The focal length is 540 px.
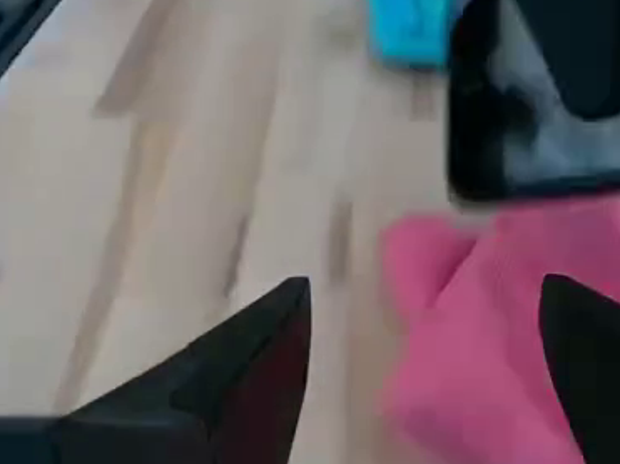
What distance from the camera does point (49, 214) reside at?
9.49 inches

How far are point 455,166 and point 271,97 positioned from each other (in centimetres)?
16.4

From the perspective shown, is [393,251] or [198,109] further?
[198,109]

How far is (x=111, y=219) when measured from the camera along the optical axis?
240 mm

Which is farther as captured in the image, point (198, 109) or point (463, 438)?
point (198, 109)

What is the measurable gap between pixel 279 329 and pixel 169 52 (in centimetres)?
27.5

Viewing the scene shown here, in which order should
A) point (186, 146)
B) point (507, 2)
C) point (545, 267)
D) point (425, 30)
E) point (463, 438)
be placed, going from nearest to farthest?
point (507, 2)
point (463, 438)
point (545, 267)
point (186, 146)
point (425, 30)

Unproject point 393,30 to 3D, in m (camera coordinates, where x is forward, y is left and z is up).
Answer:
(0.320, -0.051, 0.122)

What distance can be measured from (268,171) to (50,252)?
95 millimetres

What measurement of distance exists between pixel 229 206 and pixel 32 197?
83 millimetres

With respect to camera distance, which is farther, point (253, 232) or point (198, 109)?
point (198, 109)

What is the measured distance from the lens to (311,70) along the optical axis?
0.311 metres

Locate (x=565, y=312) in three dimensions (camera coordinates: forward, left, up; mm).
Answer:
(89, -44, -14)

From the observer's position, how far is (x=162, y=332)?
0.207m

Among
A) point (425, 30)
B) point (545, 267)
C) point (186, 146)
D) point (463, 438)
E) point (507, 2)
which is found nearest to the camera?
point (507, 2)

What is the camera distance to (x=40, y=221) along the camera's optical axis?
0.239m

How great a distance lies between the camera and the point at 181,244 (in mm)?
232

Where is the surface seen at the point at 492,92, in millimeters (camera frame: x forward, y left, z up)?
(145, -51, 39)

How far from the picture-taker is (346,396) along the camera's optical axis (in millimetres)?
192

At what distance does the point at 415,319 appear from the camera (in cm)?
20.7

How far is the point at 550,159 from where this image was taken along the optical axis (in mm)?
132

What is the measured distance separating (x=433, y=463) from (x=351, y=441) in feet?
0.092

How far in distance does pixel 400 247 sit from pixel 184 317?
0.089 m
